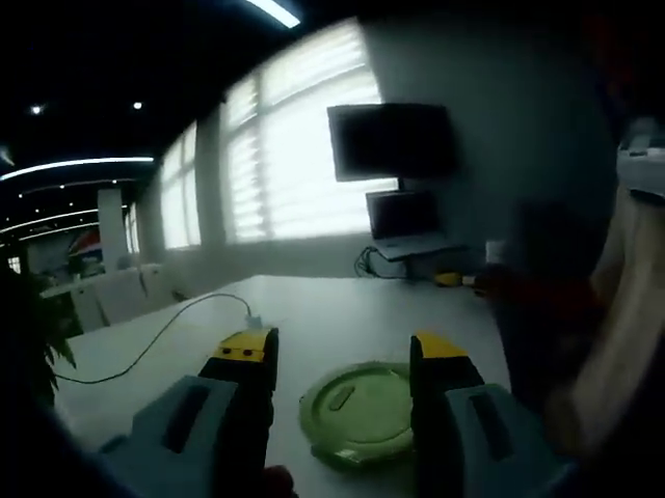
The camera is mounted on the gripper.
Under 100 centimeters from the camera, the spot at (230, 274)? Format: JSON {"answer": false}
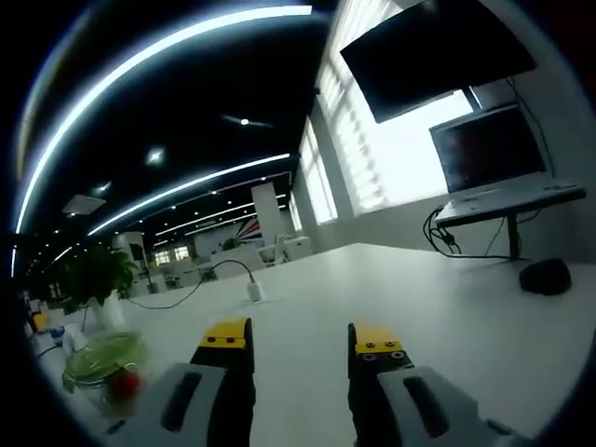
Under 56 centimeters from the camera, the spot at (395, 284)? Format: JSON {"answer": true}
